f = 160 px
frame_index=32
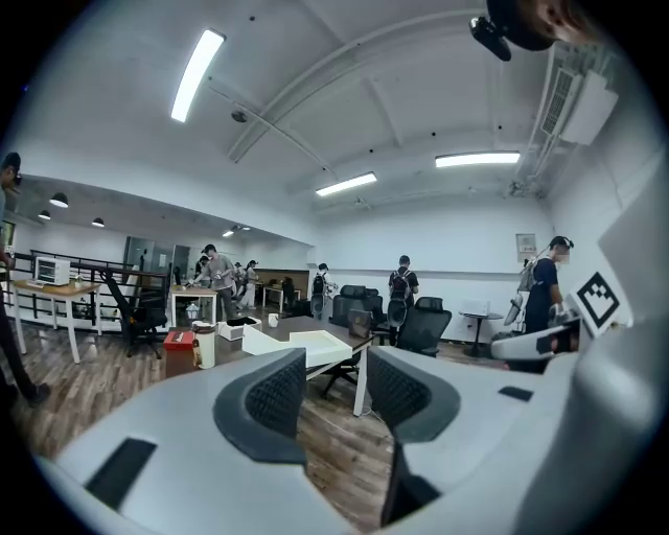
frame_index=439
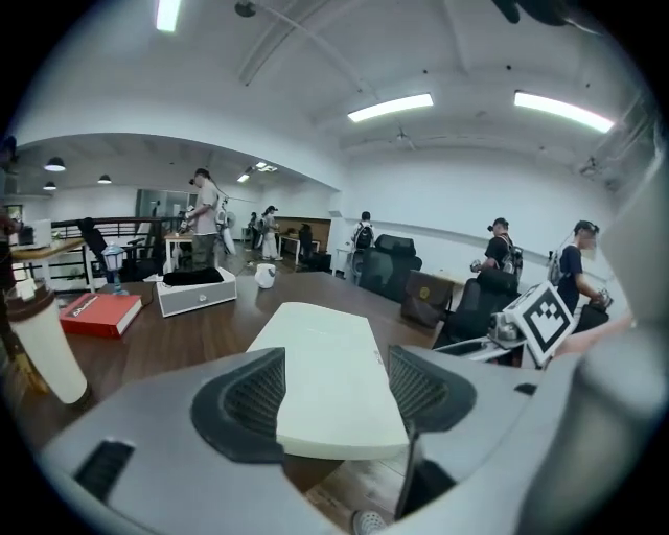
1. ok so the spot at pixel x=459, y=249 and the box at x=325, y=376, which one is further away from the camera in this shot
The spot at pixel x=459, y=249
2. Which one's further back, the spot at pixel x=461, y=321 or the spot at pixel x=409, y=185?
The spot at pixel x=409, y=185
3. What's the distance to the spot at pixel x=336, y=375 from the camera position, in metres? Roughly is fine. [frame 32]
1.5 m
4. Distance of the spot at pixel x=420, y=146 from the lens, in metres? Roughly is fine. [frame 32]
2.0 m
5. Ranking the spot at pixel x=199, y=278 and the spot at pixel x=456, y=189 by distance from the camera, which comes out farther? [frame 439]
The spot at pixel x=456, y=189
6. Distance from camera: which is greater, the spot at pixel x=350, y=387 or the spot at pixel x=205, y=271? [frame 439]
The spot at pixel x=205, y=271
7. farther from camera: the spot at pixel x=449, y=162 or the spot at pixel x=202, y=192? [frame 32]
The spot at pixel x=202, y=192
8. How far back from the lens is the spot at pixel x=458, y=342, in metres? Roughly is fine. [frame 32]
2.5 m
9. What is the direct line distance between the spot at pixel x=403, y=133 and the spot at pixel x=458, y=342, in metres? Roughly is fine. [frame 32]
3.9 m
